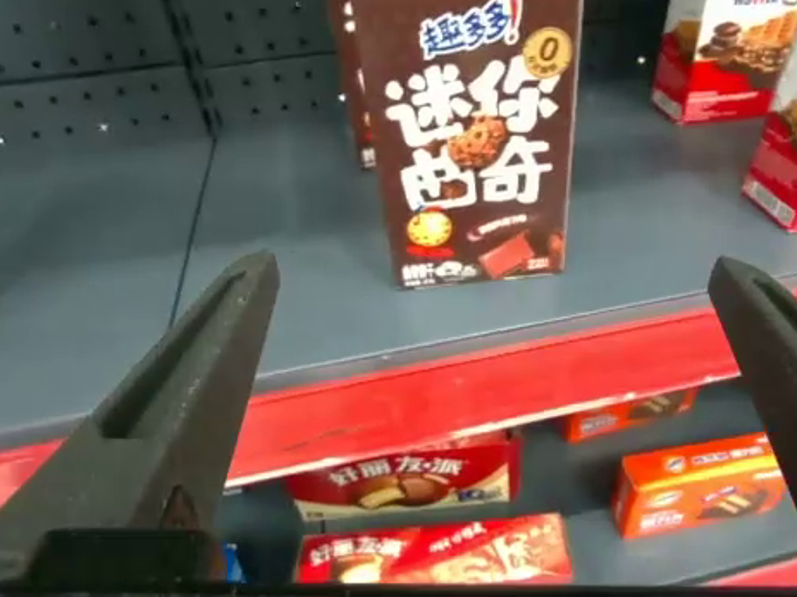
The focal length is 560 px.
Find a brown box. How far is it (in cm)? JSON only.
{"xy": [467, 38], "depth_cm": 22.2}
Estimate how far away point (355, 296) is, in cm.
29.8
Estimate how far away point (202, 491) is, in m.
0.083
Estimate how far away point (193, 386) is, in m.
0.083
